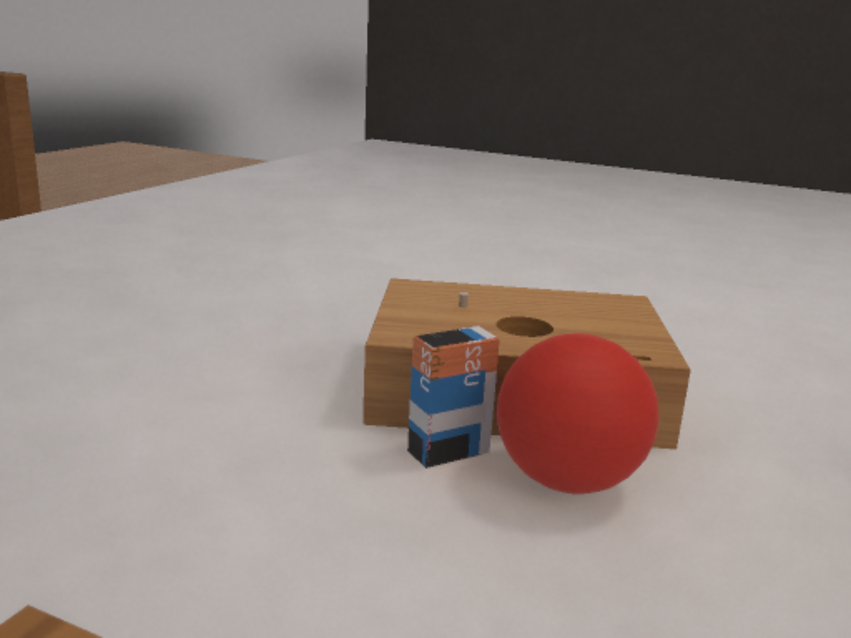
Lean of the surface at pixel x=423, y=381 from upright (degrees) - 1°
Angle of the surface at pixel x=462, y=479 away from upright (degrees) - 90°
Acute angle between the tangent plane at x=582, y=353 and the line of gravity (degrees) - 72°
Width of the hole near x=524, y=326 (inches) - 1.1 inches
